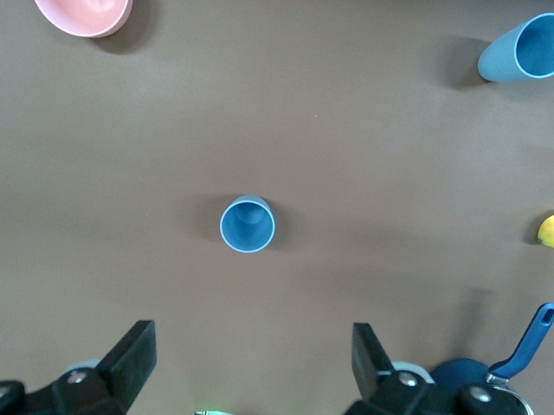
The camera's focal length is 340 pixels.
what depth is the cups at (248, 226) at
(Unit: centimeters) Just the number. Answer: 57.8
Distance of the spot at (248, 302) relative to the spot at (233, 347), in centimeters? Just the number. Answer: 10.3
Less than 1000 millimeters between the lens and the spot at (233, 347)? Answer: yes
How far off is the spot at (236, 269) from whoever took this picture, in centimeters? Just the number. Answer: 61.1
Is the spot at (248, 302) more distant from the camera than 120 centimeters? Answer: no
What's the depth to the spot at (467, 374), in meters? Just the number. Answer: 0.616
